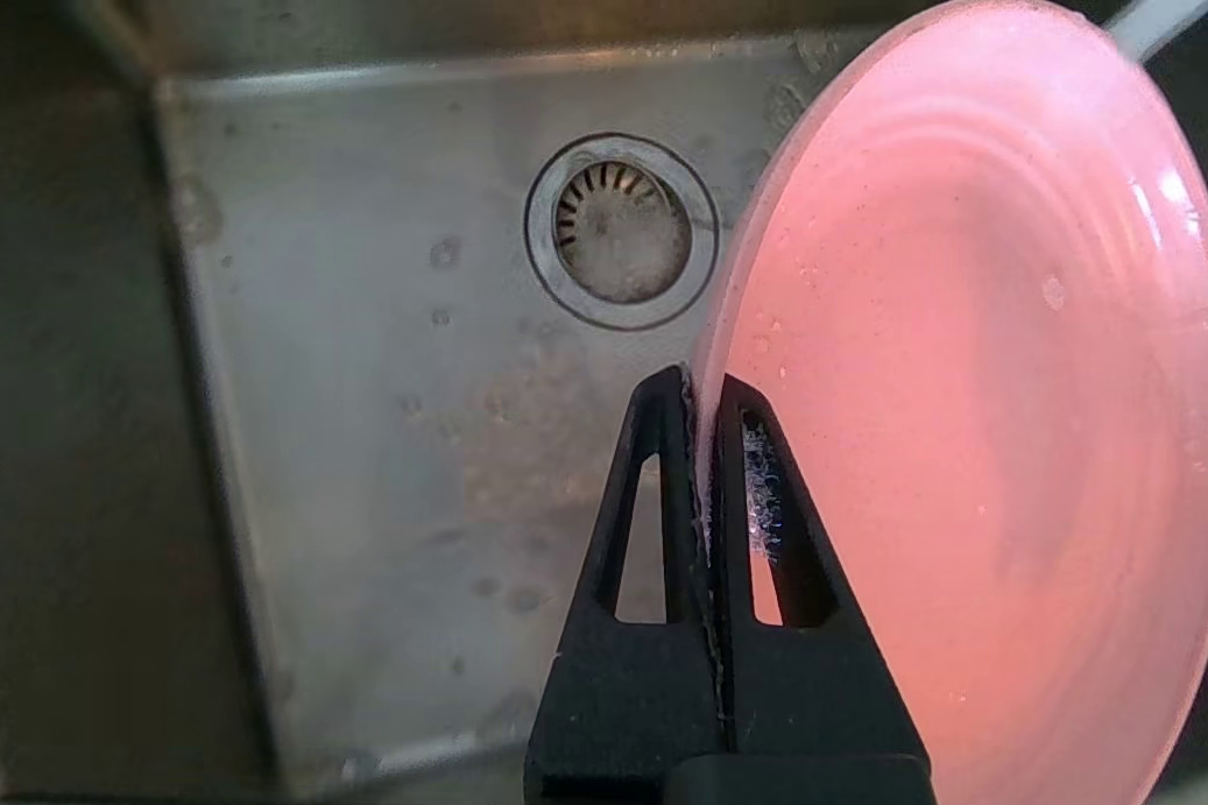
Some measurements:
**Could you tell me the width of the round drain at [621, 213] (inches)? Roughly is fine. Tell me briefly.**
The estimated width of the round drain at [621, 213] is 4 inches.

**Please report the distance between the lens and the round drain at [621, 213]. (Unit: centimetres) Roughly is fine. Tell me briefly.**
Along the camera's viewing axis, the round drain at [621, 213] is 43 centimetres out.

